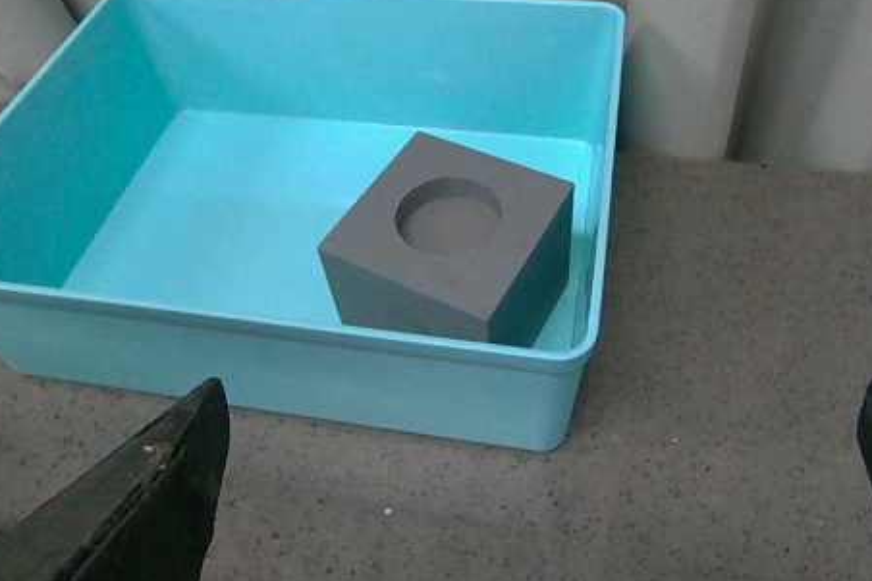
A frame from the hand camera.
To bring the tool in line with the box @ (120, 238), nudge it left.
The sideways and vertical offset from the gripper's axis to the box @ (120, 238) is 8.8 in left and 6.8 in down.
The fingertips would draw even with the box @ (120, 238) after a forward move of 13.0 in.
